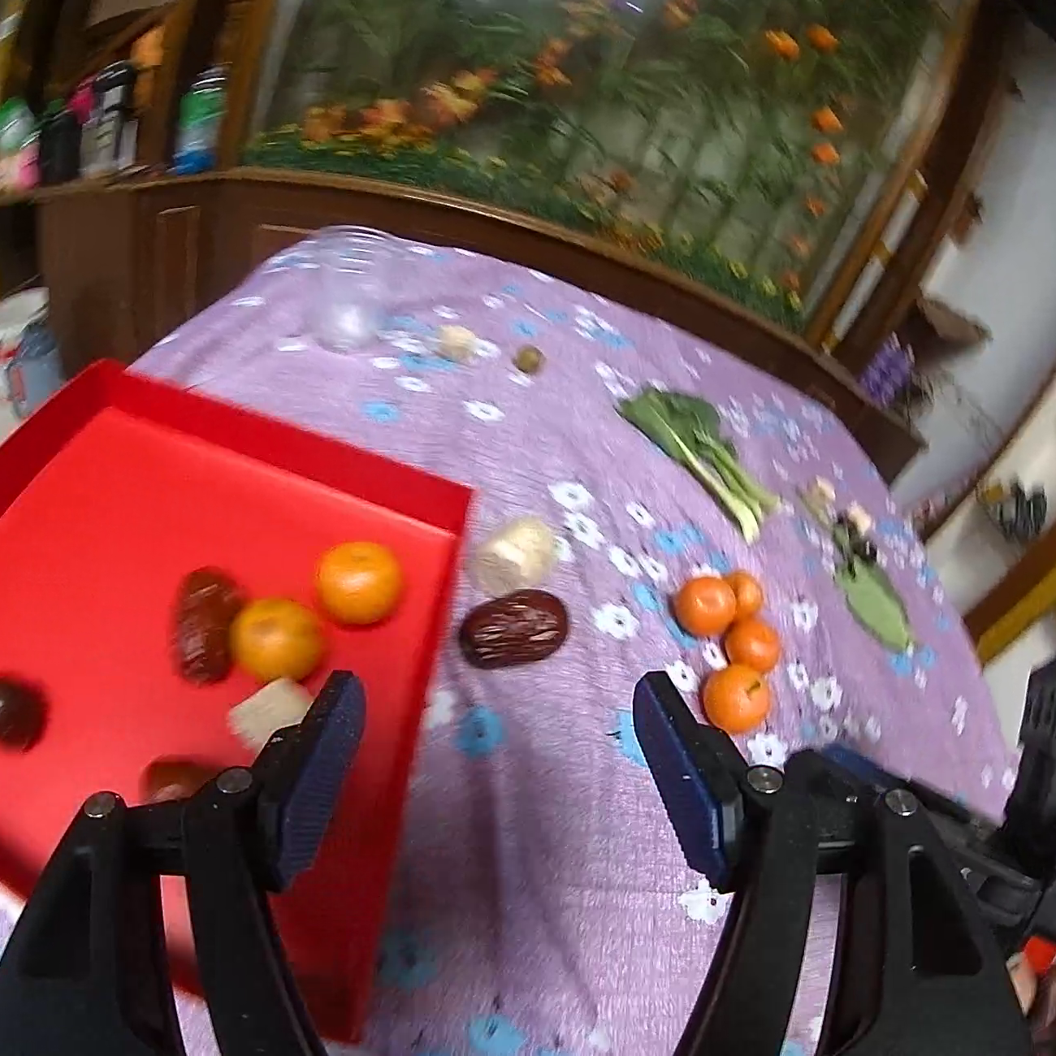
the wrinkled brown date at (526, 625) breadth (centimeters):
3
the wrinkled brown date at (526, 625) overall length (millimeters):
49
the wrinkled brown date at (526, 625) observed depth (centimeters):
21
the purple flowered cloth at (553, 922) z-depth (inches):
6
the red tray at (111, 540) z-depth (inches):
7
